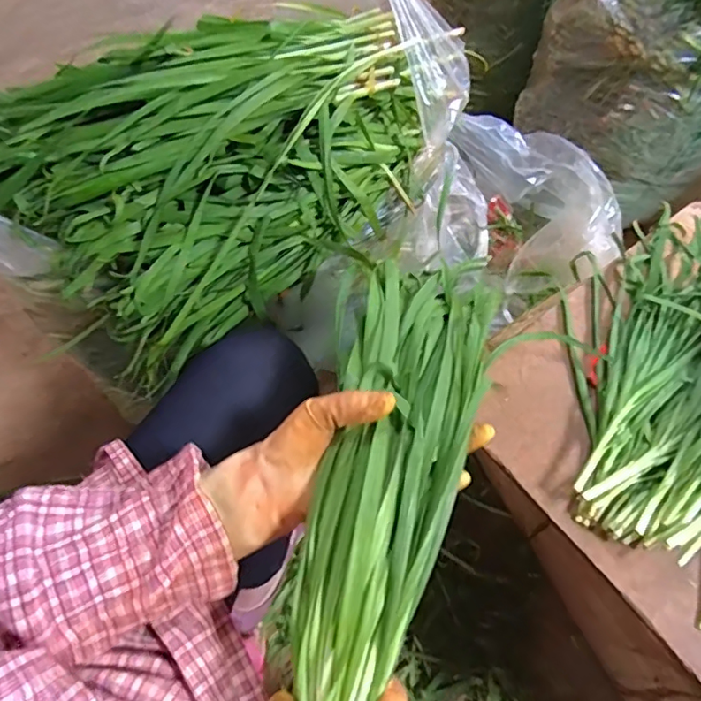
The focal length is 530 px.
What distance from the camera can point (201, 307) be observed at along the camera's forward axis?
1.683 ft

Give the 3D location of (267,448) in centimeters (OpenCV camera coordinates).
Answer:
(-6.0, 7.0, 38.6)

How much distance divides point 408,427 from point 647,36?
2.437ft

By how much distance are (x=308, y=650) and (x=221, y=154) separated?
0.414 meters

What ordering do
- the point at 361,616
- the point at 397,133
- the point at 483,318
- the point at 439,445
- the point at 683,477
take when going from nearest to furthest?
the point at 361,616, the point at 439,445, the point at 483,318, the point at 683,477, the point at 397,133

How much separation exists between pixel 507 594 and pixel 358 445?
0.582 m

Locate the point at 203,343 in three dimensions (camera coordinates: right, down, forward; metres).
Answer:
(-0.147, -0.008, 0.535)

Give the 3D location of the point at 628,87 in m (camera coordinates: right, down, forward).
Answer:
(0.436, -0.413, 0.814)

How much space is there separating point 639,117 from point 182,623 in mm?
938

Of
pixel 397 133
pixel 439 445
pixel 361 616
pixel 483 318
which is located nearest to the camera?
pixel 361 616

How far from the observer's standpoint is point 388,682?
1.074ft

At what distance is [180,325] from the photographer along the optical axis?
50.8 cm

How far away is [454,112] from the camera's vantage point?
1.980 feet

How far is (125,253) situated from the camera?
1.615ft

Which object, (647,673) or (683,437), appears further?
(647,673)

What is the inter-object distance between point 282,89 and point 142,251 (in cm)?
20.0

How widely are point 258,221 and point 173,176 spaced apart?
0.086 meters

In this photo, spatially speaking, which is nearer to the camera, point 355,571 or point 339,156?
point 355,571

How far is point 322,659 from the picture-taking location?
325 millimetres

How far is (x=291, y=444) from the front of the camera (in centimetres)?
37.7

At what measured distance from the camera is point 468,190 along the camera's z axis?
0.930 m

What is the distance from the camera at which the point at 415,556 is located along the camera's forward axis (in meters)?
0.341

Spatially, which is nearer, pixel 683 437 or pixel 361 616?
pixel 361 616
